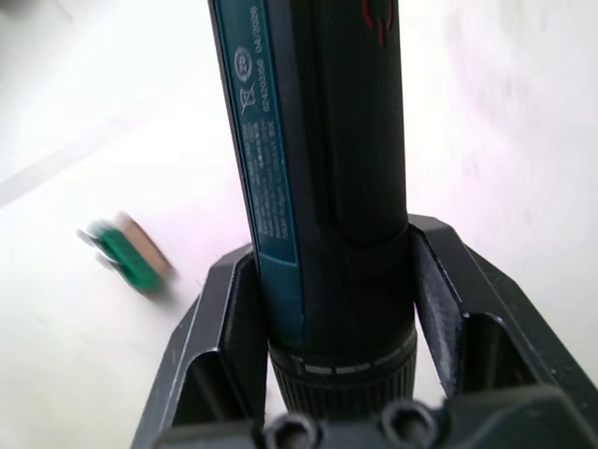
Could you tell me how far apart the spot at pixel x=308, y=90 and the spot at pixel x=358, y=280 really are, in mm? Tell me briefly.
About 37 mm apart.
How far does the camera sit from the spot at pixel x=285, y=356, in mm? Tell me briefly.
Roughly 82 mm.
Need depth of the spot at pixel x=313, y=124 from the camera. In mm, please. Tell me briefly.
63 mm or so.
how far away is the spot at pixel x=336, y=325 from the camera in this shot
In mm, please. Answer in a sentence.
Its depth is about 75 mm.
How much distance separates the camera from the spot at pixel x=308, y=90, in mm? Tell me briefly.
61 mm or so.
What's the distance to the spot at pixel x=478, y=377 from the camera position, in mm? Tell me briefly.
Close to 63 mm.
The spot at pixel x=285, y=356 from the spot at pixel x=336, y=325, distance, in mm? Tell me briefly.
Around 16 mm.
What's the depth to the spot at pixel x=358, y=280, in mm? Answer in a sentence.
It's roughly 72 mm from the lens.
